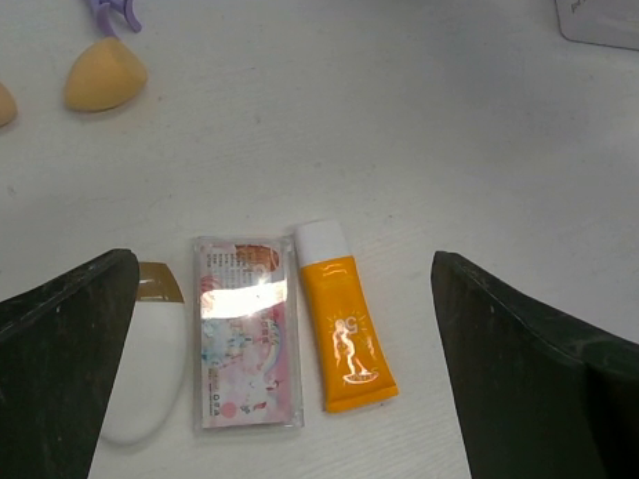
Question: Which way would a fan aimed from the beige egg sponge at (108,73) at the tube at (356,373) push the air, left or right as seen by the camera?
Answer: Right

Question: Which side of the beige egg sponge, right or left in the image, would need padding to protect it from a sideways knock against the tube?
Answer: Right

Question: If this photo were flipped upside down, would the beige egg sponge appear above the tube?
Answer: No

